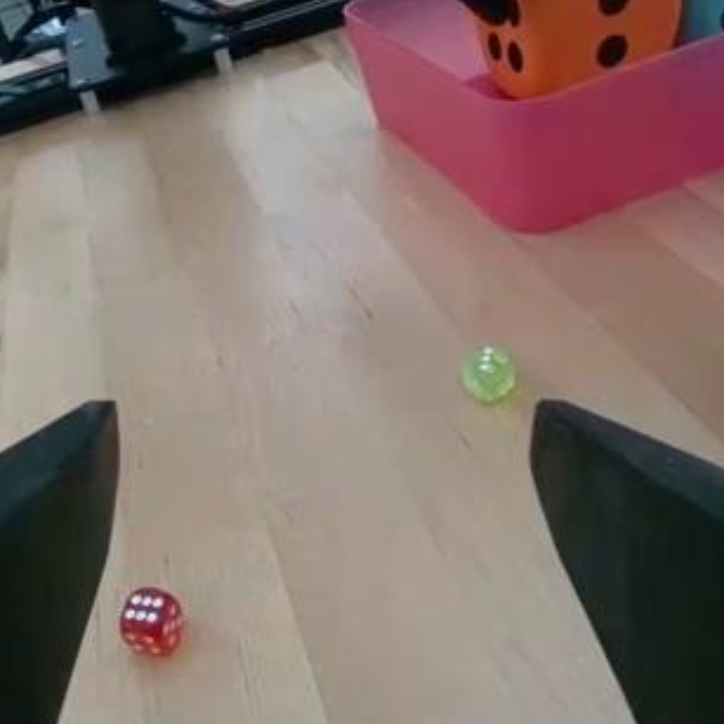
To move the pink tray at (x=557, y=156) farther from the middle of the picture, which way would it have to go, left or right? Answer in JSON.
Answer:
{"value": "right"}
Would panning the wrist camera slightly right bring the pink tray at (x=557, y=156) nearer the image centre? Answer in JSON.
Answer:
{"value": "yes"}
